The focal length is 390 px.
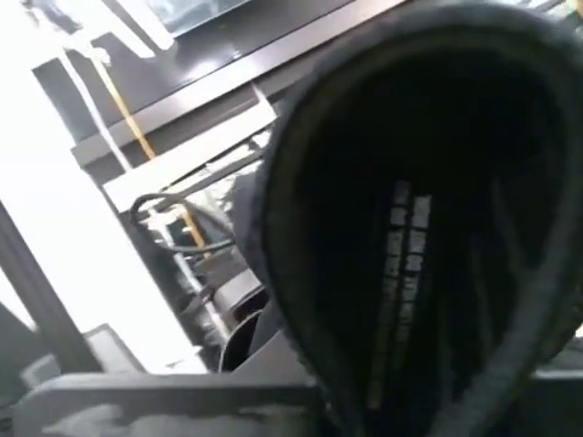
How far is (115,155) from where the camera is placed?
364.2 centimetres

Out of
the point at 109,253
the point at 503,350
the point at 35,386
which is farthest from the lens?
the point at 109,253

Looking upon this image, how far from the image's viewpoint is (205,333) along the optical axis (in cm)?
364.2

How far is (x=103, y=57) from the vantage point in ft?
11.373

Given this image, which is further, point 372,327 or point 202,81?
point 202,81

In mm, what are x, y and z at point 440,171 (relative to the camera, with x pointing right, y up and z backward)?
(28, 9, -71)

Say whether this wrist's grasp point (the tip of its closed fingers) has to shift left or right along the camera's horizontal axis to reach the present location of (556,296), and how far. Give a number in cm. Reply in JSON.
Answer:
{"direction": "right", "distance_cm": 1.9}

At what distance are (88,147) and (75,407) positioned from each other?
159.62 inches

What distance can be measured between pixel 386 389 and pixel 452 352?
0.016 metres

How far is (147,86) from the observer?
11.538 ft

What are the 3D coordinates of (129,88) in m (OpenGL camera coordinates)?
(-1.396, 1.132, -3.516)

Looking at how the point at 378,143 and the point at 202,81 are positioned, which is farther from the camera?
the point at 202,81

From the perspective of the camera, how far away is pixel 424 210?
73 millimetres

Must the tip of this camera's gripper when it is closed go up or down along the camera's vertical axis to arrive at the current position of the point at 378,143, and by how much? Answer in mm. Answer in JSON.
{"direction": "up", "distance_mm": 32}

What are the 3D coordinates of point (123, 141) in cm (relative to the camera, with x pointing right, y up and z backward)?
(-148.3, 68.5, -361.0)

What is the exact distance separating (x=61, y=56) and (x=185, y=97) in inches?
41.36

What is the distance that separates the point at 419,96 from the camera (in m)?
0.066

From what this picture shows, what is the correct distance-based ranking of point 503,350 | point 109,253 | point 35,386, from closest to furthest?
point 503,350 < point 35,386 < point 109,253

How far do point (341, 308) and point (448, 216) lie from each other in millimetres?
26

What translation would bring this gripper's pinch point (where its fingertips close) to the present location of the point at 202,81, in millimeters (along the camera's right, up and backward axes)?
(-794, 1219, -3414)

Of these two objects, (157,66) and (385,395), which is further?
(157,66)

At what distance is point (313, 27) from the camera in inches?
134.88

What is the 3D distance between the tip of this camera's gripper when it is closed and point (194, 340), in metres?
3.748

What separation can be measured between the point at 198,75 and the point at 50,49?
126.3 centimetres

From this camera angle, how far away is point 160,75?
11.486 feet

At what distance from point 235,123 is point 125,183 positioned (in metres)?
1.155

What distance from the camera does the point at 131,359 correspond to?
2352mm
